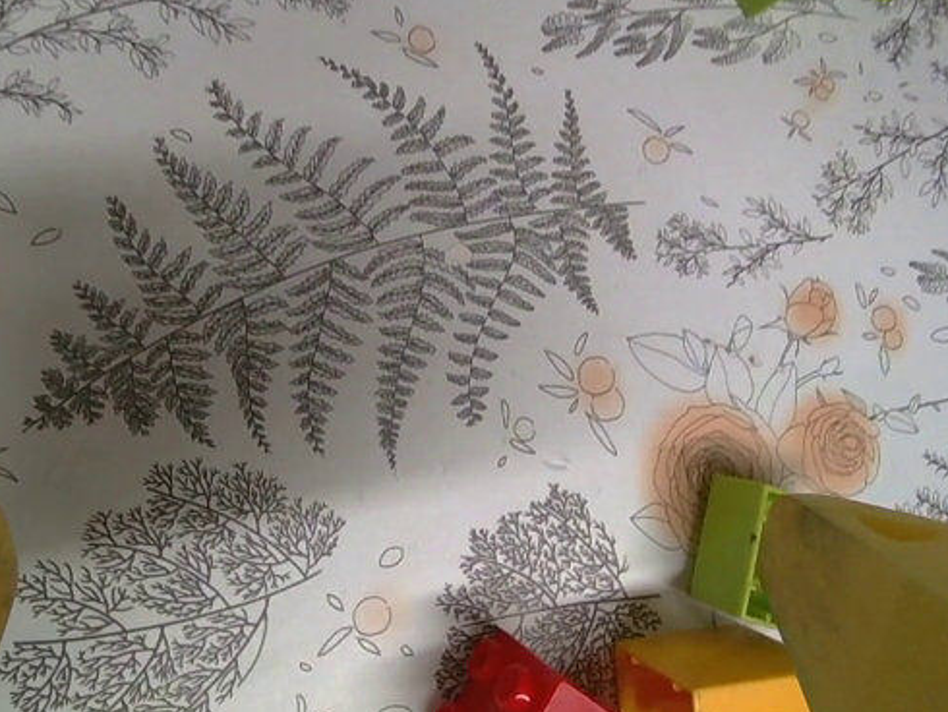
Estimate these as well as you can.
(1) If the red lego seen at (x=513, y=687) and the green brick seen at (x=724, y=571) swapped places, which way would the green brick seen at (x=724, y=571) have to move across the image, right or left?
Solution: left
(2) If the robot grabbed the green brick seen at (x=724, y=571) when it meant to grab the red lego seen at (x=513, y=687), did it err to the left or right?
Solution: right
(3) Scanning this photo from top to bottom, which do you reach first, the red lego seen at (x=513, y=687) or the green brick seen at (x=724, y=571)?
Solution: the green brick
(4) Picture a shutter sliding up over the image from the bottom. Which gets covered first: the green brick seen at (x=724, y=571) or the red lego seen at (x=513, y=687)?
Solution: the red lego
